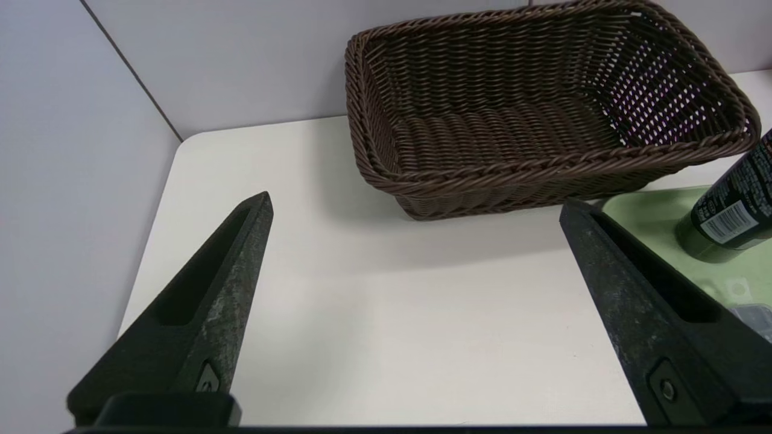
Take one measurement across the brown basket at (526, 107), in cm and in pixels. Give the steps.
Real span ≈ 30.0 cm
Edge pixels: (350, 129), (733, 81)
Span in pixels = √((733 − 350)² + (129 − 81)²) = 386 px
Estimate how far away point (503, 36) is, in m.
0.378
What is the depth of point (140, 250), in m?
0.383
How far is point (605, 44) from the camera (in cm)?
38.9
